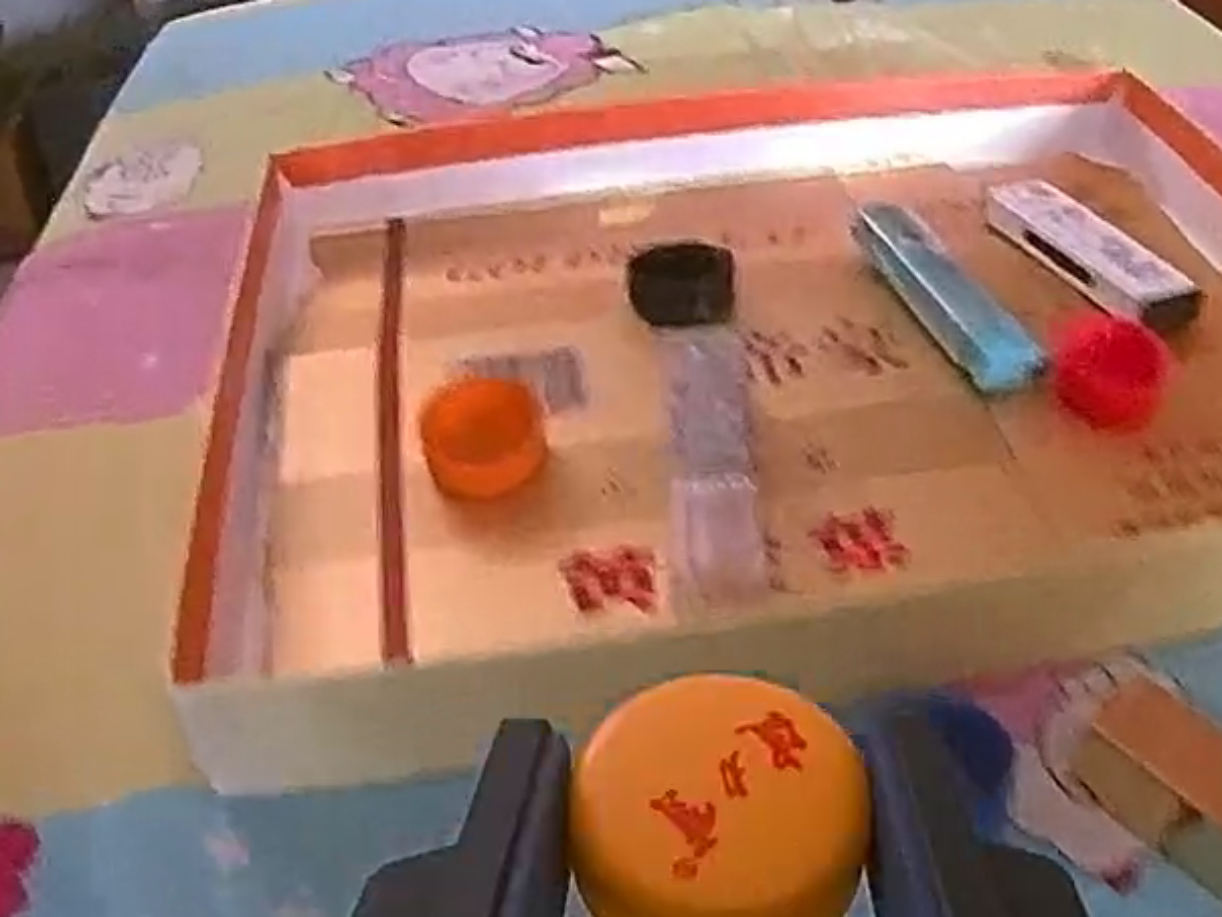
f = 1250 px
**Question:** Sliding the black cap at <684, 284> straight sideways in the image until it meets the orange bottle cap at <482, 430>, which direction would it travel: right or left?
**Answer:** Left.

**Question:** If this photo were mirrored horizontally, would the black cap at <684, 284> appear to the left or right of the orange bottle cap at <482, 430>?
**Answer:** Left.

